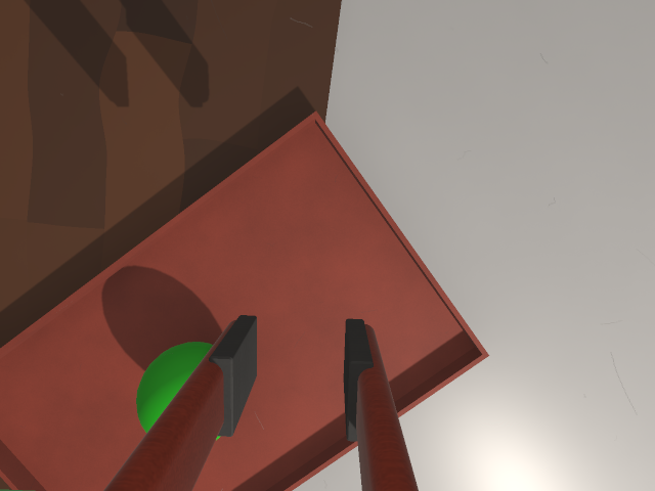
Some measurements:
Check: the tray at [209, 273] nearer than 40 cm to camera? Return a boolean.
True
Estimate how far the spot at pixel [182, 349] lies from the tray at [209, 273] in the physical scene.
Approx. 5 cm
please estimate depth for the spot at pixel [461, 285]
Approx. 25 cm
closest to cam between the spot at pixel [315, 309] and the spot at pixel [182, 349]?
The spot at pixel [182, 349]
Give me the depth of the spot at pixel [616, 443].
Approx. 27 cm
